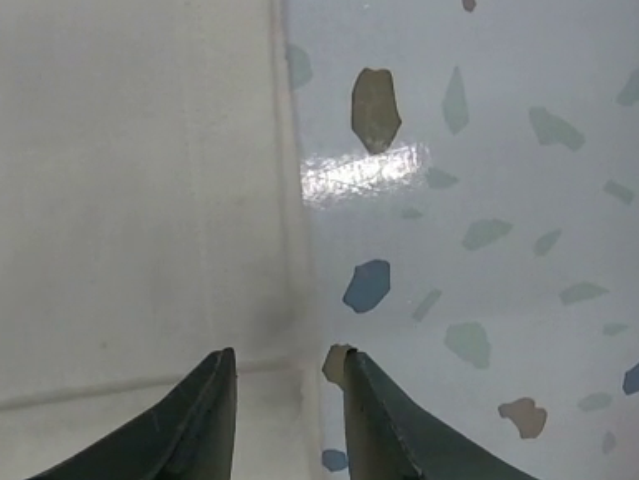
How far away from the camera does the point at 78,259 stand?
0.512ft

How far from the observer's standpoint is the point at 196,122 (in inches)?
5.97

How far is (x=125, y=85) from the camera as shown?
14.6 centimetres

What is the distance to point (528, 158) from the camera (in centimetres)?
17.4

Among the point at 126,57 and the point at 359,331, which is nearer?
the point at 126,57

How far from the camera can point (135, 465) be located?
80 mm

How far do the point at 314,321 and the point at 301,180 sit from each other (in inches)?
1.55

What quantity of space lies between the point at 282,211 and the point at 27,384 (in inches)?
3.14

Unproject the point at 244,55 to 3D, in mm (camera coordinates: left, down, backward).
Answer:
(17, -41, -149)

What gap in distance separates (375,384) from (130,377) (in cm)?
8.0

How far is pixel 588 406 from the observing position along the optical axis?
0.684 ft

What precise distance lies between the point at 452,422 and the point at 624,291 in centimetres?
6.4

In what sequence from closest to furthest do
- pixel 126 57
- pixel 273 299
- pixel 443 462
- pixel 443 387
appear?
pixel 443 462 → pixel 126 57 → pixel 273 299 → pixel 443 387

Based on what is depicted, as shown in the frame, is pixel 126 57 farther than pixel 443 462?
Yes

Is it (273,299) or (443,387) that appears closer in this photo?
(273,299)

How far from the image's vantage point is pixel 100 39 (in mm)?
141

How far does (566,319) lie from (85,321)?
0.447ft

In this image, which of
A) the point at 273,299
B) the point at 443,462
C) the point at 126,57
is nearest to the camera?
the point at 443,462

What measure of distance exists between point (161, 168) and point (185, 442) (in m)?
0.081

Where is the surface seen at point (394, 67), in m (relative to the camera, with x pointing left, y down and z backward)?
(-0.017, -0.040, -0.158)

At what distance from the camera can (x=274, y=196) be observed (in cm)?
16.2

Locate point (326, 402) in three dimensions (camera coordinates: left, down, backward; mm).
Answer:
(-2, 47, -186)

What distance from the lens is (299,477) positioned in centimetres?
19.3
